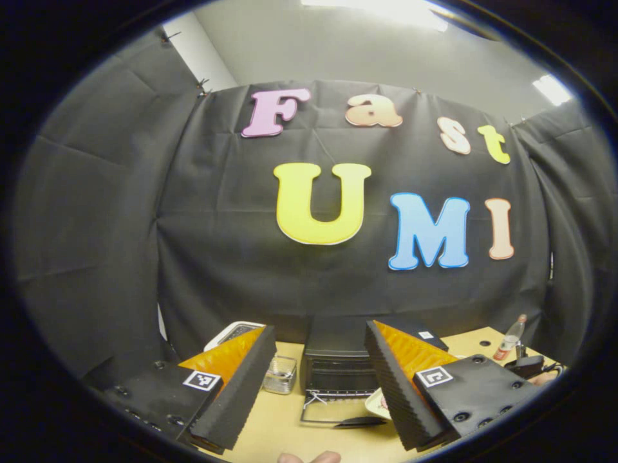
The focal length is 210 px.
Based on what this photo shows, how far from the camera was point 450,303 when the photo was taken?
0.65m

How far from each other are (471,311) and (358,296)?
1.847ft

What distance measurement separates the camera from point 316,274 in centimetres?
68.3

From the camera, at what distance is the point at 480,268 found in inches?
25.26

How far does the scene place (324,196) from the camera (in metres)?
0.72

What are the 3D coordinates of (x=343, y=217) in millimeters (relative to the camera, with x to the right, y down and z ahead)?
(116, -56, 686)

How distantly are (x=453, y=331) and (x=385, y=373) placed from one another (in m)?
0.92

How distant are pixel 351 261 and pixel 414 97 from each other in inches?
36.08

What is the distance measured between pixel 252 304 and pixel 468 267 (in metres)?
0.88

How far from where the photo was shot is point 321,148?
2.399ft

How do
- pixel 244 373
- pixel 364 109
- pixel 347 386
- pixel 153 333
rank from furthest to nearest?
pixel 364 109
pixel 153 333
pixel 347 386
pixel 244 373

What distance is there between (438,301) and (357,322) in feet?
1.25

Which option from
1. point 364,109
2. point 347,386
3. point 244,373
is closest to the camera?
point 244,373

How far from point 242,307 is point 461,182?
40.99 inches

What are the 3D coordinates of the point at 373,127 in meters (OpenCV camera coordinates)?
(0.263, -0.493, 0.719)

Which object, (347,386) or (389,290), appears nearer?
(347,386)

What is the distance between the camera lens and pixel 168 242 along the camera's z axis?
0.70 m

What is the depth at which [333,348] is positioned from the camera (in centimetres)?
38.4

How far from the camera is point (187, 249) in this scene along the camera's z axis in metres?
0.70

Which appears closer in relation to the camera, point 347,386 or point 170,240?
point 347,386

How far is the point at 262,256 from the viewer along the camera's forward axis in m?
0.69

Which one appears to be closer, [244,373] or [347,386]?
[244,373]

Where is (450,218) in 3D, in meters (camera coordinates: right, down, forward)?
(0.549, -0.059, 0.660)
